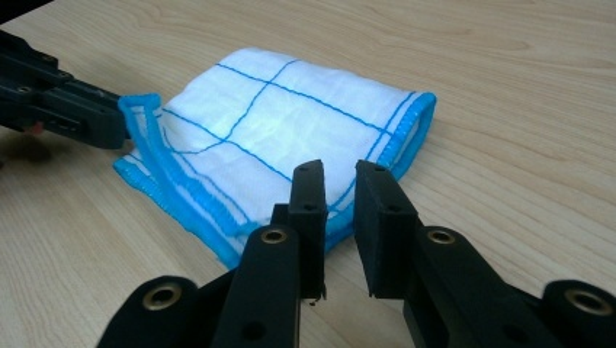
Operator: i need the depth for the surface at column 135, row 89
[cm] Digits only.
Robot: 26.1
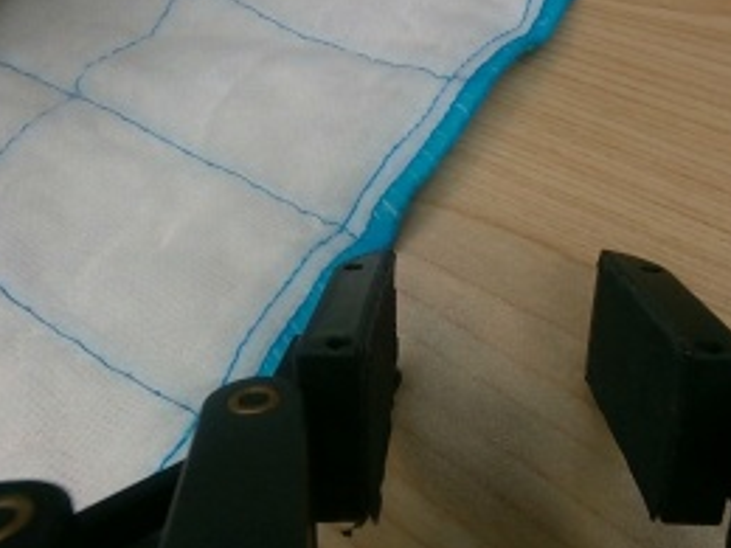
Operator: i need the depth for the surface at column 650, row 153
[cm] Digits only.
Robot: 13.1
